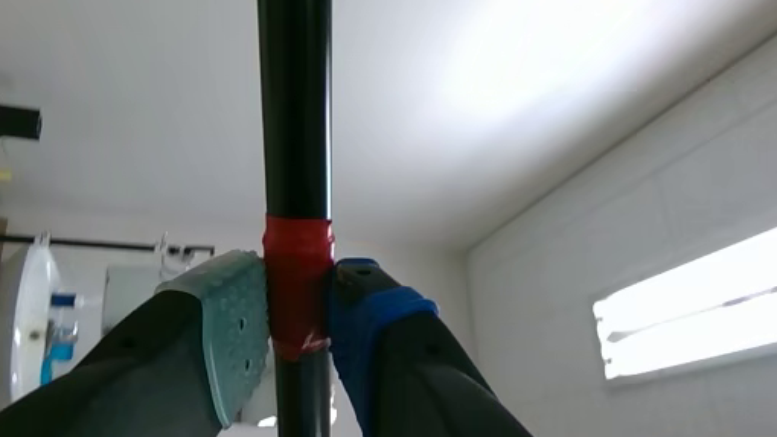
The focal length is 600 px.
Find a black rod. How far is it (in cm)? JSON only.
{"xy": [291, 79], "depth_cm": 10.6}
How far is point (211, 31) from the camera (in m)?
1.415
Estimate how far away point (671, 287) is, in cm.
178.2
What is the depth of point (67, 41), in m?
1.417
